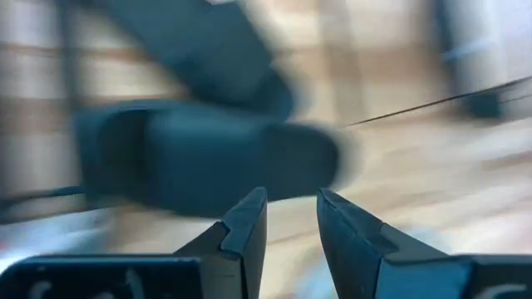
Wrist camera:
Relative to the end effector, the black slide near 208,158 falls on the left.
The remaining forward travel before the fingers are even with the black slide near 208,158 is 0.117 m.
